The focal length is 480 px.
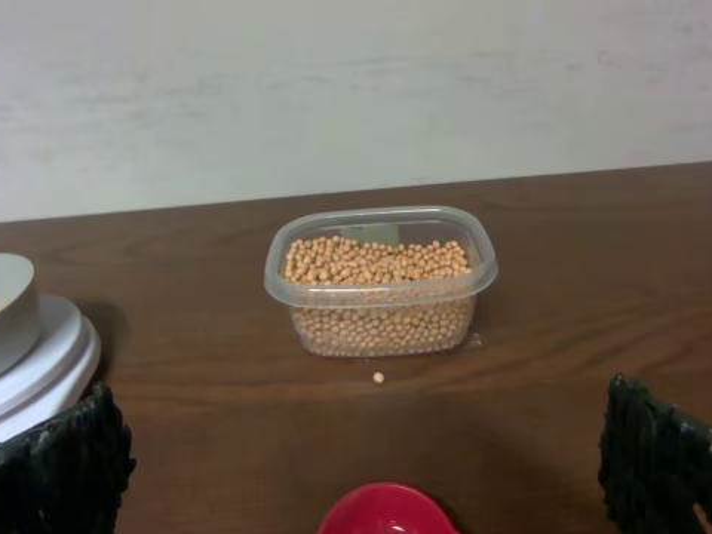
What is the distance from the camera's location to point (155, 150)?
0.578 m

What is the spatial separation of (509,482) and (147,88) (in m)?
0.532

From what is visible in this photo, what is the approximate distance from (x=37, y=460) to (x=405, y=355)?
29.3 cm

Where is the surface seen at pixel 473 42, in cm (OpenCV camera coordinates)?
(13.4, -25.5, 54.2)

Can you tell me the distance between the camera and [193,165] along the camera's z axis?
59.1 cm

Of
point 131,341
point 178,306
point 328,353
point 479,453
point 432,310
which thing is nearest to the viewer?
point 479,453

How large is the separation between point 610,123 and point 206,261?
1.689 ft

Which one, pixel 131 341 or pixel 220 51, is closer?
pixel 131 341

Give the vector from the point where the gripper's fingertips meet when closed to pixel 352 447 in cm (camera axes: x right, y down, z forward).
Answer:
(-0.2, 7.3, 19.3)

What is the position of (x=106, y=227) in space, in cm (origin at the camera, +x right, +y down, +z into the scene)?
(-30.7, -4.8, 58.8)

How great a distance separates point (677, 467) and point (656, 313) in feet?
1.173

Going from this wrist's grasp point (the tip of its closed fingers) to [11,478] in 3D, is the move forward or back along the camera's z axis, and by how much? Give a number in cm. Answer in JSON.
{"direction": "back", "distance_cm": 2.7}

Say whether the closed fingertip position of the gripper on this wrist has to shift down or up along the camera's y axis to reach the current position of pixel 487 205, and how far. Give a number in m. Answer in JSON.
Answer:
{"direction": "up", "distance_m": 0.106}

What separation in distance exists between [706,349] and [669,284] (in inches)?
3.31

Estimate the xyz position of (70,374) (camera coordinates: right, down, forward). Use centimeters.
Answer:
(-19.5, 7.4, 32.7)

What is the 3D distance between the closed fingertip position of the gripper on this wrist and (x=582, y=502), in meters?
0.210

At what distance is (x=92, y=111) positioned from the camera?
0.550 m

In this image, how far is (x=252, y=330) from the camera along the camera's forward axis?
39.2 centimetres

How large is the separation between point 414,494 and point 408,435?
0.233ft

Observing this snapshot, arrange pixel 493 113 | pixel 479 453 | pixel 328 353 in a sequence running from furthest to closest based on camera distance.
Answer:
1. pixel 493 113
2. pixel 328 353
3. pixel 479 453

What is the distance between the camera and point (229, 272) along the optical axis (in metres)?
0.472

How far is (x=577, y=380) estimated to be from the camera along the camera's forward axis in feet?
1.047

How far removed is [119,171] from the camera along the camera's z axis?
588 millimetres

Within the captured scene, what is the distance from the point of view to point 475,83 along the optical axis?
1.852ft

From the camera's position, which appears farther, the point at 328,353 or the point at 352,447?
the point at 328,353

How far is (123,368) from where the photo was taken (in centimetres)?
36.6

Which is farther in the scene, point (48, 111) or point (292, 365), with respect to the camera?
point (48, 111)
